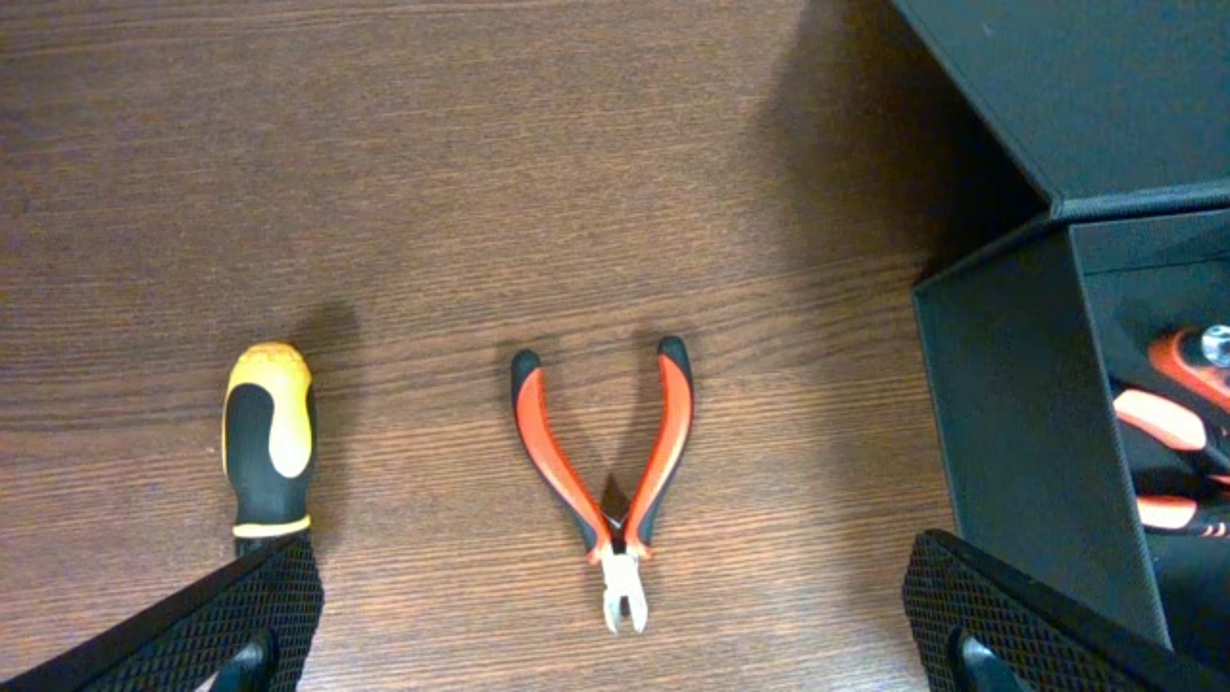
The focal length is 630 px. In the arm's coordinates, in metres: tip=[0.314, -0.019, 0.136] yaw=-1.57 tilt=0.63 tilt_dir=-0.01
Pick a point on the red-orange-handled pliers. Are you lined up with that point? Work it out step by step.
Red-orange-handled pliers: pixel (617, 539)
Spot straight below the gripper: (610, 501)
Offset right in the image ≈ 0.003 m
Offset up in the image ≈ -0.014 m
Image right, in the arm's axes = (cos(yaw), sin(yaw)) = (cos(-1.57), sin(-1.57)) = (0.001, -1.000)
Image up, in the arm's axes = (-sin(yaw), cos(yaw)) = (1.000, 0.001)
Move = offset right · image right + offset up · image up = 0.003 · (0.001, -1.000) + (-0.014) · (1.000, 0.001) = (-0.014, -0.003) m
New position = tip + move = (0.314, -0.019) + (-0.014, -0.003) = (0.300, -0.022) m
Distance to move = √((-0.014)² + (-0.003)²) = 0.014 m
Lined up (within 0.02 m)? 0.014 < 0.02, so yes
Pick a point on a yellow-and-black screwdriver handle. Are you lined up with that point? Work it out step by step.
Yellow-and-black screwdriver handle: pixel (266, 412)
Spot straight below the gripper: (610, 501)
Offset right in the image ≈ -0.117 m
Offset up in the image ≈ 0.030 m
Image right, in the arm's axes = (cos(yaw), sin(yaw)) = (cos(-1.57), sin(-1.57)) = (0.001, -1.000)
Image up, in the arm's axes = (-sin(yaw), cos(yaw)) = (1.000, 0.001)
Move = offset right · image right + offset up · image up = -0.117 · (0.001, -1.000) + 0.030 · (1.000, 0.001) = (0.030, 0.117) m
New position = tip + move = (0.314, -0.019) + (0.030, 0.117) = (0.344, 0.098) m
Distance to move = √(0.030² + 0.117²) = 0.121 m
Lined up (within 0.02 m)? 0.121 ≥ 0.02, so no
